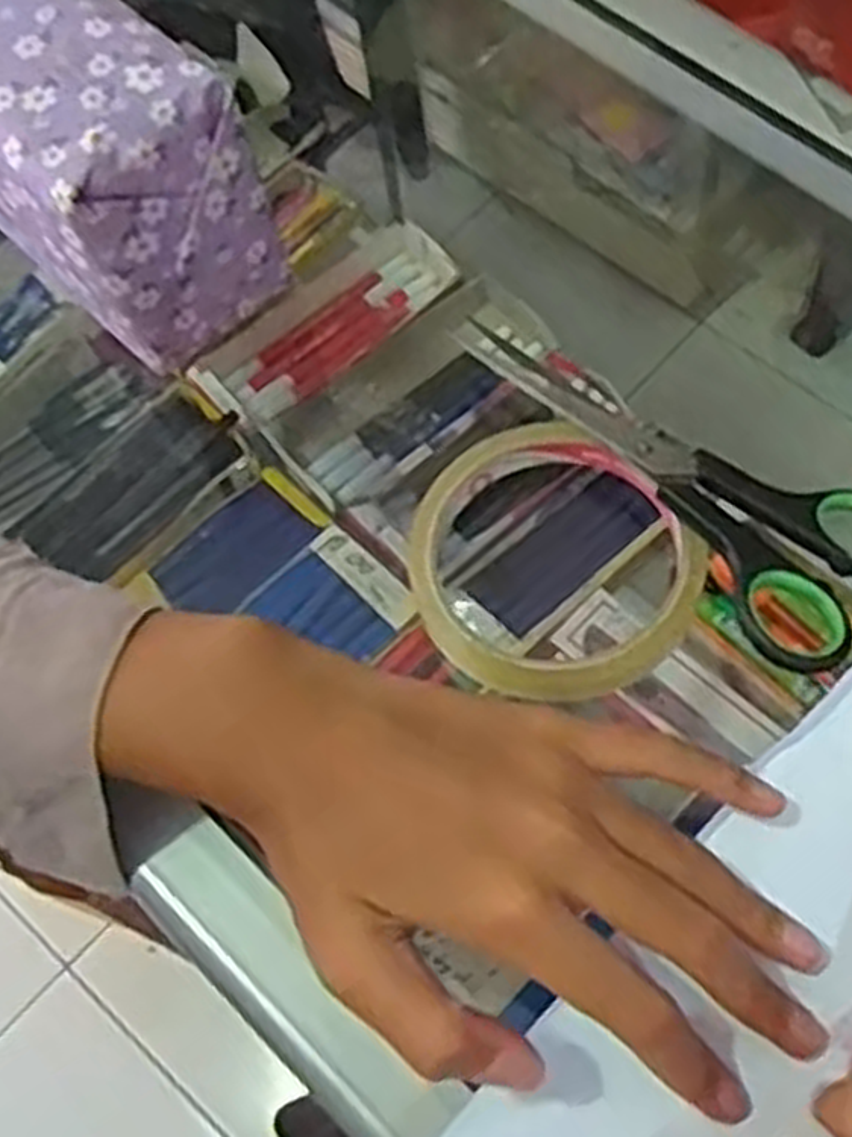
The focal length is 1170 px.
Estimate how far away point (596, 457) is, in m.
0.351
